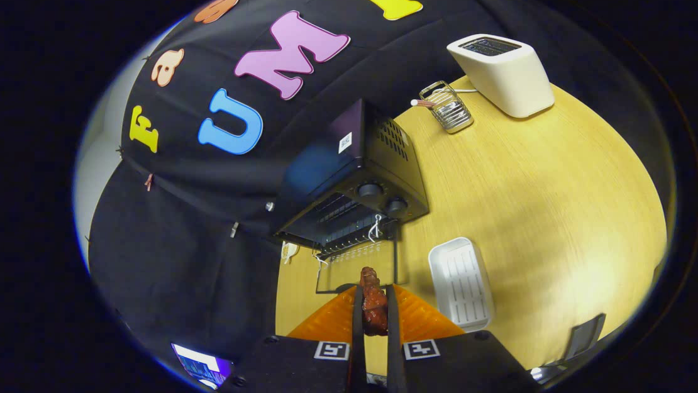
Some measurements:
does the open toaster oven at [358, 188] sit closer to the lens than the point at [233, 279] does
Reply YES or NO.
YES

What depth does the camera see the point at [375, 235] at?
399 mm

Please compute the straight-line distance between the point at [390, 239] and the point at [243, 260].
1060 mm

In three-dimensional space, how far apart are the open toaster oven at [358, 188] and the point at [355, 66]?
542 mm

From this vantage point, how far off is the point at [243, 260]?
1080 mm

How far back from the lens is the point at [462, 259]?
258 mm

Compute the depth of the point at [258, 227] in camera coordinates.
1125 mm

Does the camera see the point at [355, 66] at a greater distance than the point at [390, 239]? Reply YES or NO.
YES

